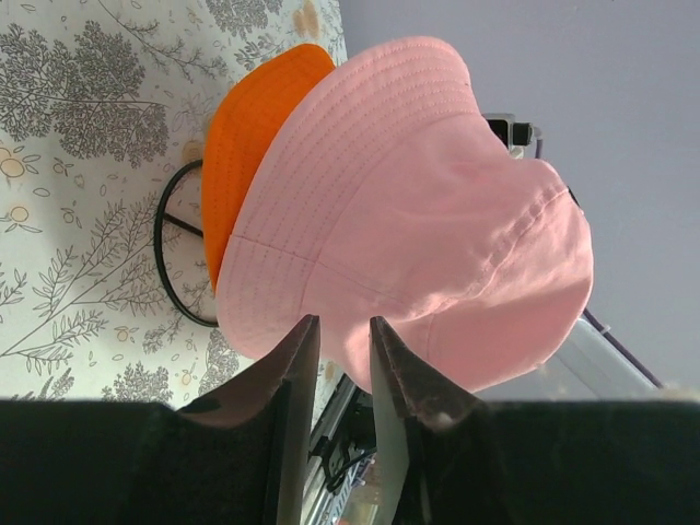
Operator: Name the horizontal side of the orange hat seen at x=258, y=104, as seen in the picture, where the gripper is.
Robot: Right
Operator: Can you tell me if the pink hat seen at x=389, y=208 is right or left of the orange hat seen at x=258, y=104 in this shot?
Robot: Right
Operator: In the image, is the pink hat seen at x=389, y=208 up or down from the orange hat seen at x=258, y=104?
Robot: Down
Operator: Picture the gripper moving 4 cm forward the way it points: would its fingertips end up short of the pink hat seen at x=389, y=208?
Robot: Yes
